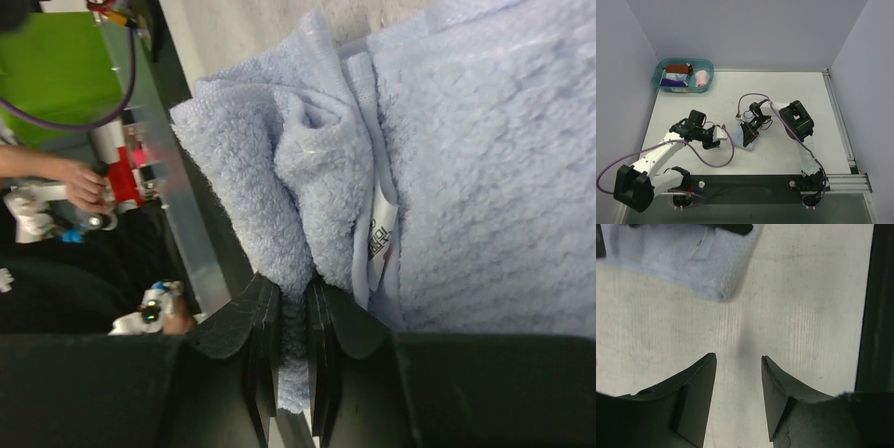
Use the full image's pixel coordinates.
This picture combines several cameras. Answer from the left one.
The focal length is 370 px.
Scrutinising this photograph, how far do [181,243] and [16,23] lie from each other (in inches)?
25.07

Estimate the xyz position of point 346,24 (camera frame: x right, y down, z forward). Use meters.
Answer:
(0.014, -0.054, 0.099)

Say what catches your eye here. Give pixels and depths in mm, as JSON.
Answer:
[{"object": "small white tag", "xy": [380, 238], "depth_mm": 102}]

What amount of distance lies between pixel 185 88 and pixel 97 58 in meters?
0.86

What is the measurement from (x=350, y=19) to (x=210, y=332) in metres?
0.09

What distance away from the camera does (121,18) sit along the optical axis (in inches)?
14.07

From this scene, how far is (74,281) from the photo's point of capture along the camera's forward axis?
35.59 inches

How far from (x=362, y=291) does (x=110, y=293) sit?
991mm

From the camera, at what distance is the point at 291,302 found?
0.375ft

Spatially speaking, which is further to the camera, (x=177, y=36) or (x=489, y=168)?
(x=177, y=36)

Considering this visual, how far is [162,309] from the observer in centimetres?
88.9

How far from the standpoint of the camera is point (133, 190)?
38.87 inches

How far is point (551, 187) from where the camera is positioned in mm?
64

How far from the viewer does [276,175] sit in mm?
107

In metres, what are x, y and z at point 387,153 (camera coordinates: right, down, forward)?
(0.024, -0.018, 0.098)

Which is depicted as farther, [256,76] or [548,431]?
[256,76]

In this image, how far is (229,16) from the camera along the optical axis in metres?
0.17

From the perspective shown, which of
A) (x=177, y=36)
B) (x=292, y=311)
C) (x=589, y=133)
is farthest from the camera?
(x=177, y=36)
